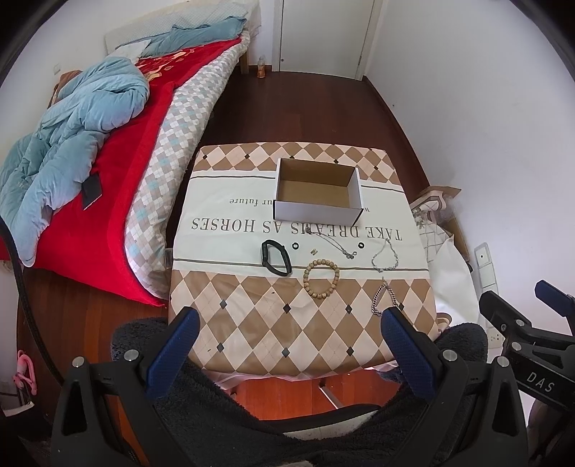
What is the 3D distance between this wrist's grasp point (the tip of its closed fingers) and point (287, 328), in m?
0.281

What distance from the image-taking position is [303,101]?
57.64 inches

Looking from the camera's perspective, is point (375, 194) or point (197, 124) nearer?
point (375, 194)

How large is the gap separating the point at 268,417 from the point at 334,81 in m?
2.537

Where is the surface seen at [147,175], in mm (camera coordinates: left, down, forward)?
(382, -185, 485)

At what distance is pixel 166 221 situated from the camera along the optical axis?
1.691 ft

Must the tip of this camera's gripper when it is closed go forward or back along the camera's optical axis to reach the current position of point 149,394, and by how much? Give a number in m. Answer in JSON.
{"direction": "back", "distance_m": 0.078}

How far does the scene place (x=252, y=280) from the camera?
0.419 metres

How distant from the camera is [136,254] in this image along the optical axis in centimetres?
42.6

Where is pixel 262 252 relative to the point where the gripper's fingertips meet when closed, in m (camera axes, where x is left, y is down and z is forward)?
(0.052, -0.017, 0.303)

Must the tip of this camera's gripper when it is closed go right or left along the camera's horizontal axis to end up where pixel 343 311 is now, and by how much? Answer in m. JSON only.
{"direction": "right", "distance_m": 0.104}

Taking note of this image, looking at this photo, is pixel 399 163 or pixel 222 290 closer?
pixel 222 290

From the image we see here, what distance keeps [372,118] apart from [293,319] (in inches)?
66.10

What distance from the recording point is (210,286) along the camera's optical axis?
0.406 meters

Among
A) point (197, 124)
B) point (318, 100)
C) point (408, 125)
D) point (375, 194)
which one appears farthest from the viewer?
point (318, 100)

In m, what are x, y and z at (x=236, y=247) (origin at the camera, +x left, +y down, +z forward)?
(0.109, 0.009, 0.445)

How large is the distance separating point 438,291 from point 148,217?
38.31 inches

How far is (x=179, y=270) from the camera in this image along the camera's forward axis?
41.4 cm

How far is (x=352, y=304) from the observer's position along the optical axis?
16.19 inches

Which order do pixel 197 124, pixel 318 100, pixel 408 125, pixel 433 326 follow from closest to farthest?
pixel 433 326
pixel 197 124
pixel 408 125
pixel 318 100

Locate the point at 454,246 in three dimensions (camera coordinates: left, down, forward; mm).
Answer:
(-744, 12, 794)

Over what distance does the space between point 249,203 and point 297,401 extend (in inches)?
28.39

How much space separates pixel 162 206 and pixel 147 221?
64 mm

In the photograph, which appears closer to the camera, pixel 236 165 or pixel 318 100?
pixel 236 165

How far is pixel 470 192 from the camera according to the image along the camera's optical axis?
0.748 meters

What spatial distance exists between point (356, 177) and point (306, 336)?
0.348 m

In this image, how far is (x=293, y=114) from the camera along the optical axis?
137.4 centimetres
